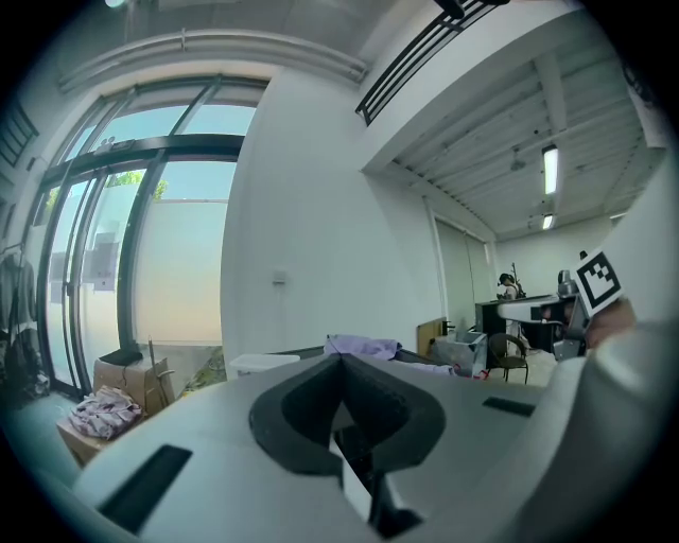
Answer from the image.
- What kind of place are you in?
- I'm indoors, in a white-walled, high-ceilinged room that looks like a workspace.
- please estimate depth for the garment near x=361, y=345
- 0.52 m
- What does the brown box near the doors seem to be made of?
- Cardboard
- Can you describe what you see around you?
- I'm in a bright room with white walls, tall glass doors on the left and a railing high up on the right. My dark gripper is in front of me, with purple fabric just beyond it and patterned fabric on a box to the left. On the right, a person is in the background near a dark desk, and a black-and-white square marker is closer to me.
